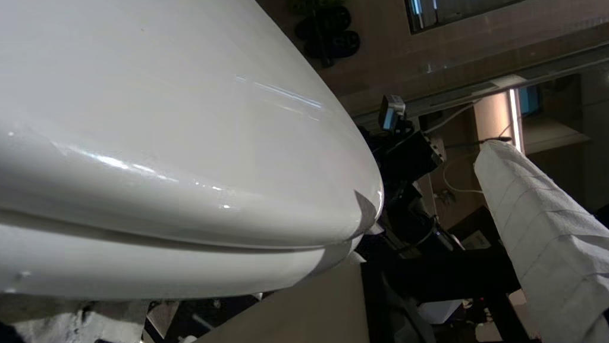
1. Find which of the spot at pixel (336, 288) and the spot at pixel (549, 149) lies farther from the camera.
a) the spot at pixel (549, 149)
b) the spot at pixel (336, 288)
a) the spot at pixel (549, 149)
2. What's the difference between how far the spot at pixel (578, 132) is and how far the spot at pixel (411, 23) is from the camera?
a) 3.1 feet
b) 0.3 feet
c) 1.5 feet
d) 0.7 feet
a) 3.1 feet
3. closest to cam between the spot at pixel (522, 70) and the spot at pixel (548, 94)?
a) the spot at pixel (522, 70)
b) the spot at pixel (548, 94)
a) the spot at pixel (522, 70)
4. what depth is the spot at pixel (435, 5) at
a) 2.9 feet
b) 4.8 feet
b) 4.8 feet
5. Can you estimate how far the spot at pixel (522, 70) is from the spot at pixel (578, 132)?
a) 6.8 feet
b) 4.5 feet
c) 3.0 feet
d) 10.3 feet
b) 4.5 feet
